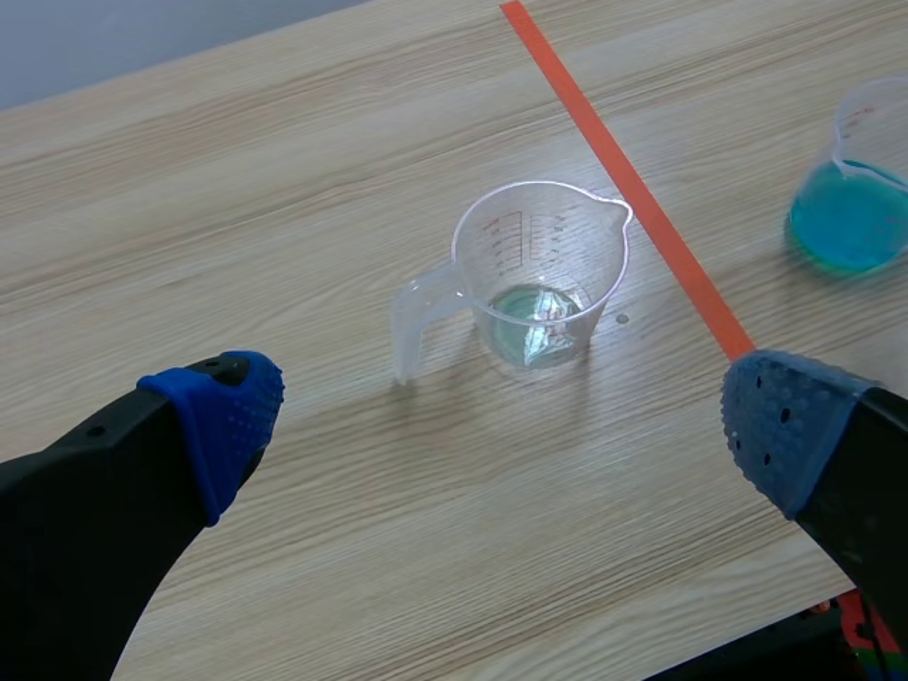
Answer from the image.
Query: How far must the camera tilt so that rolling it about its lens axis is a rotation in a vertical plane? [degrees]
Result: 63 deg
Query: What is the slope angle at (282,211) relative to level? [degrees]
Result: 0 deg
